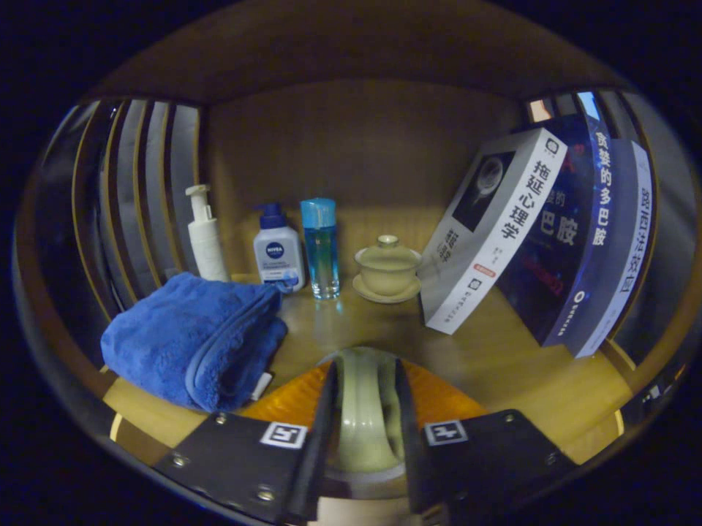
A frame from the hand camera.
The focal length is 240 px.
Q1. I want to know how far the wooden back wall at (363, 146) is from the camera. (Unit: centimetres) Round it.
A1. Roughly 30 cm.

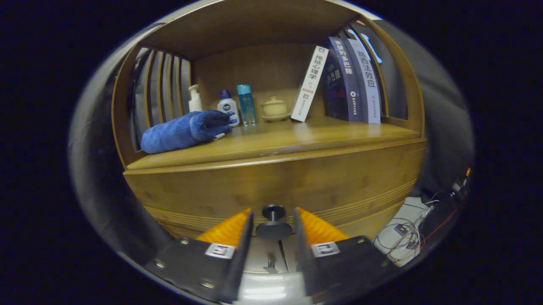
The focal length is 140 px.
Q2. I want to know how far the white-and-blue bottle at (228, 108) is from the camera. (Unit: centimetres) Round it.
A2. Roughly 38 cm.

